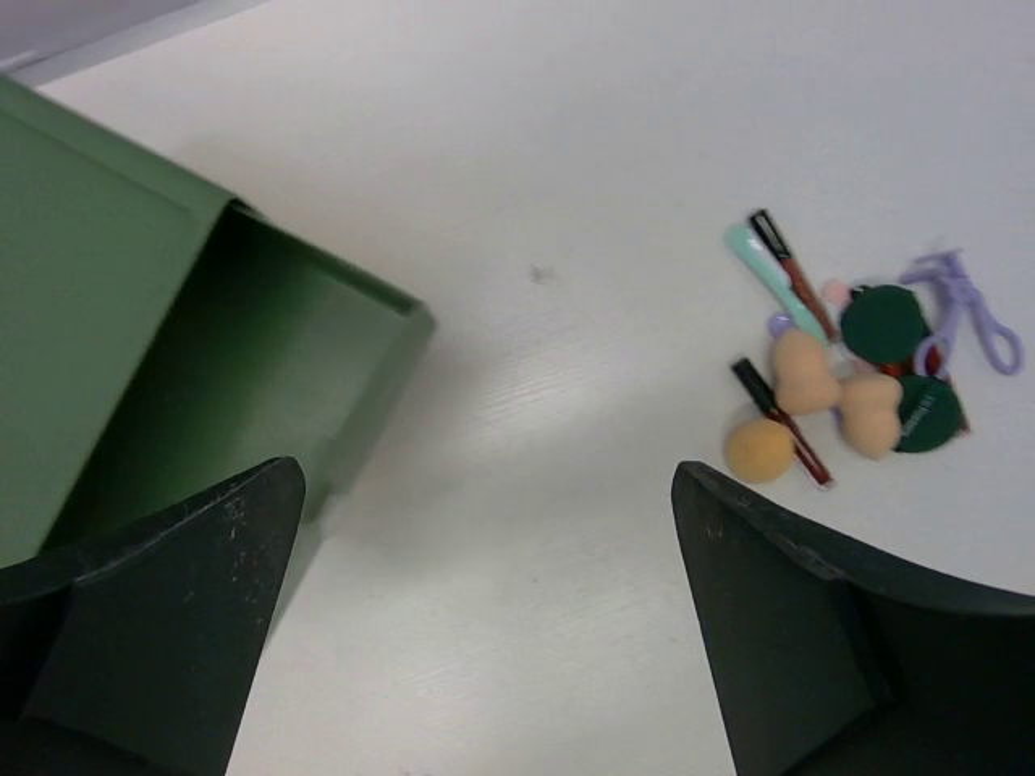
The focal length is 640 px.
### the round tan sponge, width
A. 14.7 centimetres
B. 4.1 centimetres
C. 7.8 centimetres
B

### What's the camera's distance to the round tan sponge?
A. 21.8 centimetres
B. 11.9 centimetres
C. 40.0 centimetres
C

